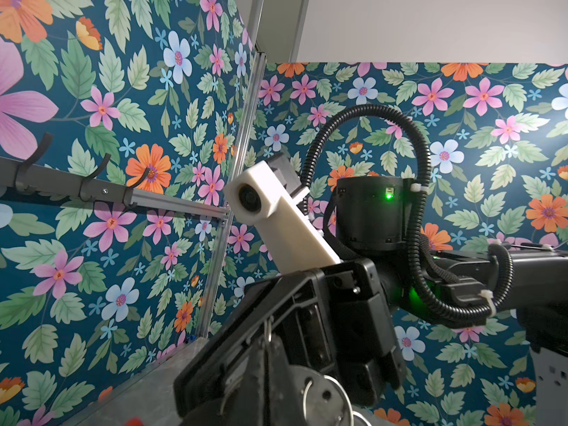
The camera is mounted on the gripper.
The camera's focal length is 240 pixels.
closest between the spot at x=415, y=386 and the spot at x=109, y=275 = The spot at x=109, y=275
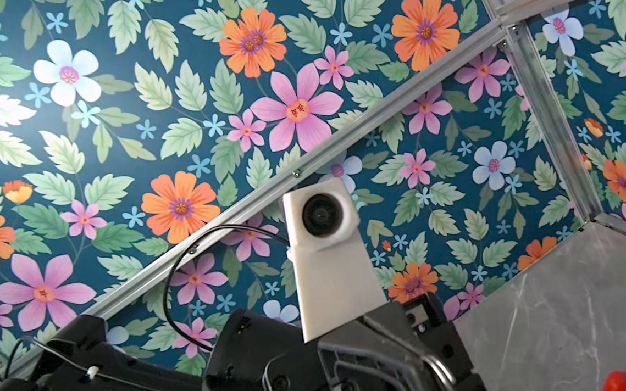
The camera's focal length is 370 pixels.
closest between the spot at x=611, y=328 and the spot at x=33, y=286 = The spot at x=611, y=328
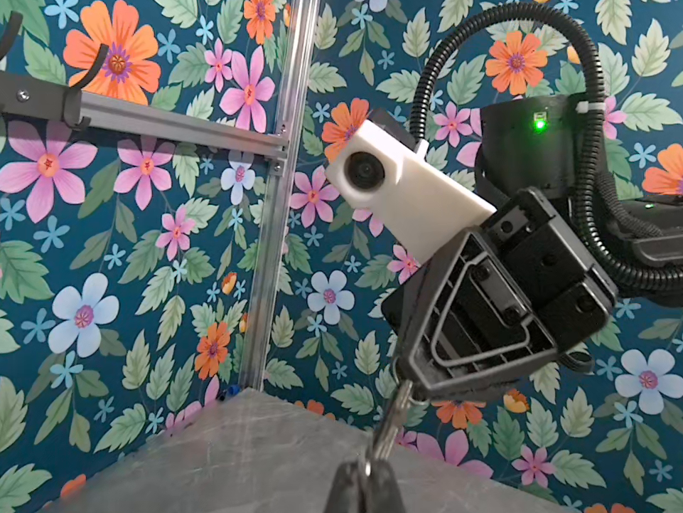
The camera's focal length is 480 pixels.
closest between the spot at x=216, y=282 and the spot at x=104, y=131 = The spot at x=104, y=131
